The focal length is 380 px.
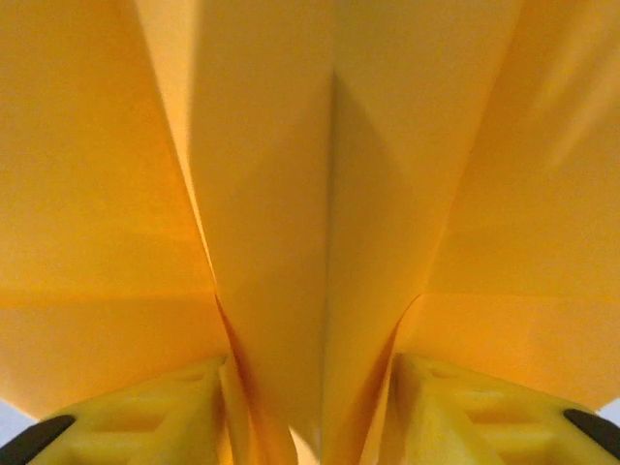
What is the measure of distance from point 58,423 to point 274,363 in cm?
4.0

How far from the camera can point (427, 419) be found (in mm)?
71

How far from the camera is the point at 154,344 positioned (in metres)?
0.092

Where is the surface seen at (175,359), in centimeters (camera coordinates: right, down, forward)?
(-3.3, 3.1, 9.2)

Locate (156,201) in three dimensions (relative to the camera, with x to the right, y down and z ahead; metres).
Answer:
(-0.036, -0.007, 0.088)

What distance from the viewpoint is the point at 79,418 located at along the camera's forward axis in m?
0.063

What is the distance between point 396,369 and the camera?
9.2cm

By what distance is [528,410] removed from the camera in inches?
2.54

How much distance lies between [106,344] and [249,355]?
1.40 inches

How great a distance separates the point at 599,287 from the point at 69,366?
0.132 metres

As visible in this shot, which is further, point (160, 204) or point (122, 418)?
point (160, 204)

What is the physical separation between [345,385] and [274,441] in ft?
0.091

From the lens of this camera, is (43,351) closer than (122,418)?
No

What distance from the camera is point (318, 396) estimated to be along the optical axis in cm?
8.2

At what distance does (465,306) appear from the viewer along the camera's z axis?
0.096 m

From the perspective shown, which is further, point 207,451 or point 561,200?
point 561,200

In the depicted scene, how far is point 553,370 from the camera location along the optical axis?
98 millimetres
